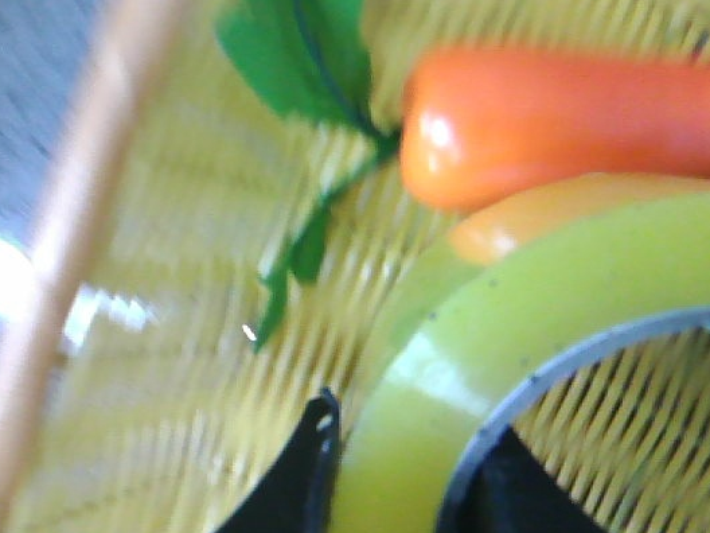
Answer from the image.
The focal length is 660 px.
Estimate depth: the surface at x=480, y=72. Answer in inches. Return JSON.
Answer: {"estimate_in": 5.8}
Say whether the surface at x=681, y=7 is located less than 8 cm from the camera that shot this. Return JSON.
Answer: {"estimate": false}
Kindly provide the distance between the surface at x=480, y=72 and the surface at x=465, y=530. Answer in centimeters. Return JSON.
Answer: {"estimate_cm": 10.1}
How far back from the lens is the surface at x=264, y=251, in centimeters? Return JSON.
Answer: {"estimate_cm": 18.4}
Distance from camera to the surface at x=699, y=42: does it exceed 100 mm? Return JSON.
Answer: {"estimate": true}
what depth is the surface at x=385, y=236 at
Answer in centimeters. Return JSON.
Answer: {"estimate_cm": 19.0}
